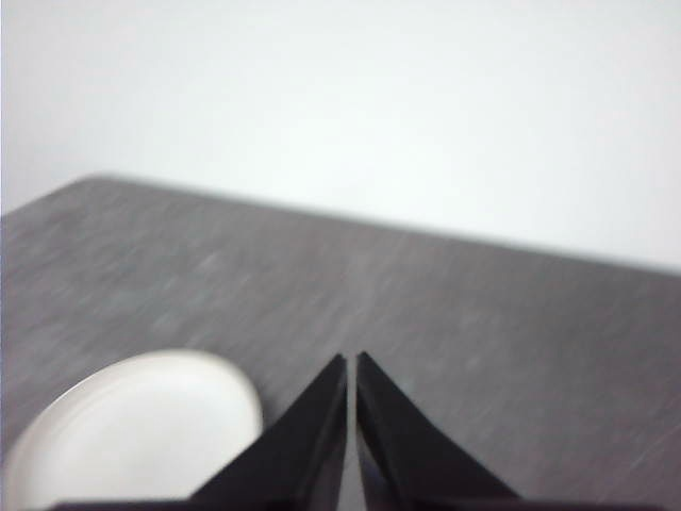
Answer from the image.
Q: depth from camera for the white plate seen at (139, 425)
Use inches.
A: The white plate seen at (139, 425) sits about 18.2 inches away.
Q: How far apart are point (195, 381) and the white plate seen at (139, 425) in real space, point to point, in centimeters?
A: Around 6.2 centimeters, point to point.
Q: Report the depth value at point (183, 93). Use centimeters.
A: Point (183, 93) sits about 81.6 centimeters away.
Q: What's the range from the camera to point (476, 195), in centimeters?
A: Roughly 73.3 centimeters.
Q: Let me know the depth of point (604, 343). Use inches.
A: The camera is 22.1 inches from point (604, 343).
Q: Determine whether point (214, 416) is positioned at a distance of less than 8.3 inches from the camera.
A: no
